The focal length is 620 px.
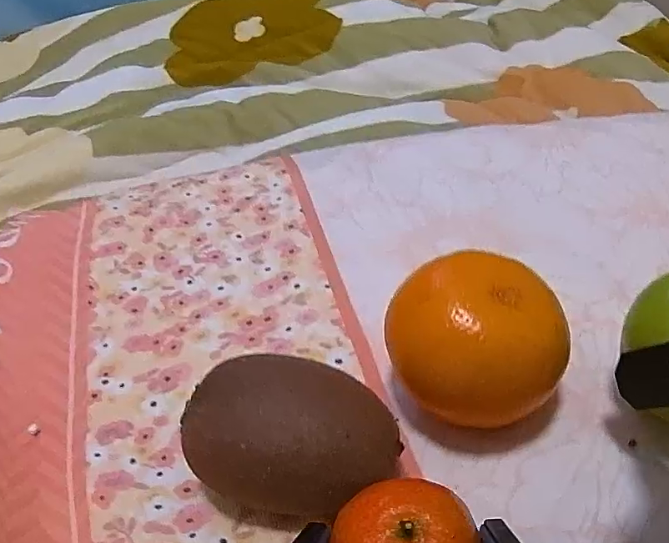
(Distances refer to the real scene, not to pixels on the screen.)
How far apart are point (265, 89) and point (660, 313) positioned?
0.692 meters

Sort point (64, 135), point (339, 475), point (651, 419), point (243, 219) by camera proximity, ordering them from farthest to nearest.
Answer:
1. point (64, 135)
2. point (243, 219)
3. point (651, 419)
4. point (339, 475)

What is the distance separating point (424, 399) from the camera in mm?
181

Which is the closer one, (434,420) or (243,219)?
(434,420)

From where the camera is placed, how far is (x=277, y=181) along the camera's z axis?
0.315 meters

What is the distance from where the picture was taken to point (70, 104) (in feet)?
2.736

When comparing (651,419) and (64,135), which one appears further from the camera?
(64,135)

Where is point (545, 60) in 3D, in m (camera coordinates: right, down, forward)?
(0.286, -0.310, 0.815)

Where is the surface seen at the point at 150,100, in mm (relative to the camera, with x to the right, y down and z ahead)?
(-253, -241, 811)

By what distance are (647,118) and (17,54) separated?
1060mm

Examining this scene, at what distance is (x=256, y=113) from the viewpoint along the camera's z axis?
74.6 cm

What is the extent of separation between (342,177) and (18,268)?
165mm

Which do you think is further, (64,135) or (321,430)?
(64,135)

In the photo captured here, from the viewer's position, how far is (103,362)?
23.4 cm

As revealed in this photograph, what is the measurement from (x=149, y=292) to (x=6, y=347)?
2.65 inches

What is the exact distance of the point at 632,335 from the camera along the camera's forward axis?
178 millimetres

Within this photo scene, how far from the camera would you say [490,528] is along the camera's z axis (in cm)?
12.7

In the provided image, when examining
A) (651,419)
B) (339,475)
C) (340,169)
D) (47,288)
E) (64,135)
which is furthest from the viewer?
(64,135)

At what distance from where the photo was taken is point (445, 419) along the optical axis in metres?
0.184

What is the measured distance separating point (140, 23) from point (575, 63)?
0.684 meters

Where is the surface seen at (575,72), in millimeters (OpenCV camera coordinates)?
(318, -288, 787)

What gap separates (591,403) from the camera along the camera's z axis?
0.651 ft

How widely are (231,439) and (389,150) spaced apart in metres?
0.208
